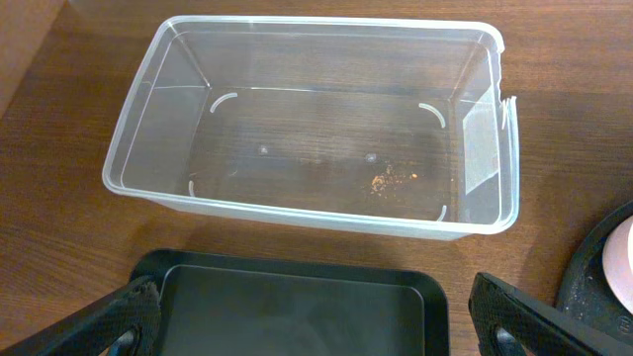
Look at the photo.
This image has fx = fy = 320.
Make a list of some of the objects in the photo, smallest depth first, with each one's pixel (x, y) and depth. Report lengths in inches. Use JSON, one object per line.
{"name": "black tray", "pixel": [585, 295], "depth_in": 10.9}
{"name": "black tray", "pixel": [211, 304], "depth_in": 11.9}
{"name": "clear plastic container", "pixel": [401, 128], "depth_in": 13.9}

